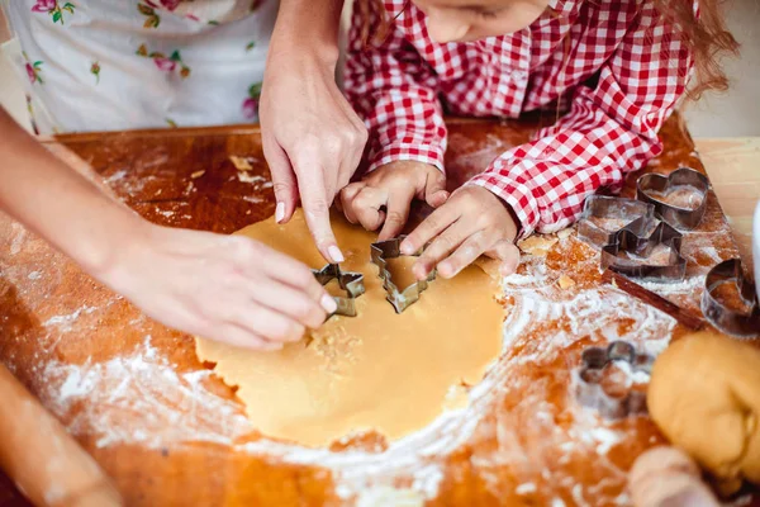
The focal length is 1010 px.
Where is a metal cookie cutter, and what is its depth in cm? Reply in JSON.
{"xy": [645, 251], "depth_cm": 73.1}
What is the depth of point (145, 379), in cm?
65.6
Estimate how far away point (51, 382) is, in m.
0.657
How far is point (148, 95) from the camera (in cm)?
89.1
